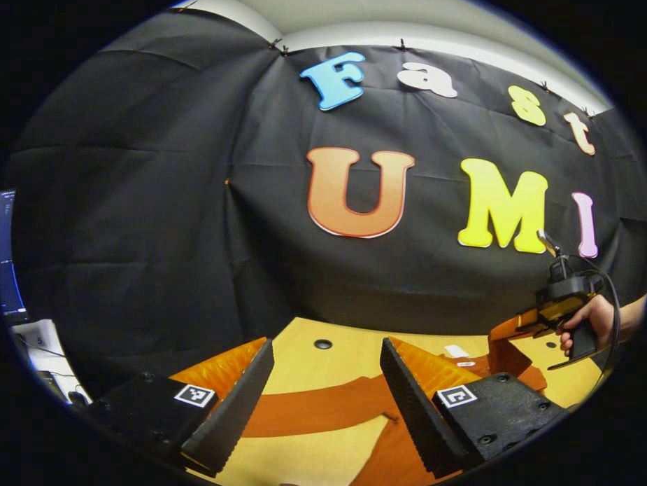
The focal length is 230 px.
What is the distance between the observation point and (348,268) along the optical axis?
2.119ft

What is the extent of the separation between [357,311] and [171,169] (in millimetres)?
779

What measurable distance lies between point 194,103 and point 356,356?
103.6cm

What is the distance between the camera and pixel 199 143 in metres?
0.585

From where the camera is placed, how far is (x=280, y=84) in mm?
682

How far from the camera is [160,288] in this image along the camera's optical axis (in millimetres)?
526

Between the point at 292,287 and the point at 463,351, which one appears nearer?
the point at 463,351

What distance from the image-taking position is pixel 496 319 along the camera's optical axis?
544mm

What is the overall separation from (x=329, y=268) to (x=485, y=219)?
0.509 meters

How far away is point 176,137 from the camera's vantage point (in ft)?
1.706

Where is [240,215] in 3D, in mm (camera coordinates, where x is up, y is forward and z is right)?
(106, 707, -275)

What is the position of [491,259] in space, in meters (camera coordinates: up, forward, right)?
(-0.052, 0.533, 0.502)

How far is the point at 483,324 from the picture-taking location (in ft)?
1.855

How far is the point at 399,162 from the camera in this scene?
60.3cm

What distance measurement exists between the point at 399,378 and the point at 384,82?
0.929 metres

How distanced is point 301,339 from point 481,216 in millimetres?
677

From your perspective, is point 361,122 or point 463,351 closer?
point 463,351

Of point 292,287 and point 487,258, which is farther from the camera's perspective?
point 292,287

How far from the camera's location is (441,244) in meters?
0.576

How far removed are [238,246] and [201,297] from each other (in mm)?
230

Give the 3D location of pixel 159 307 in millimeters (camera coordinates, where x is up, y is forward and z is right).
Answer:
(-215, 515, -498)
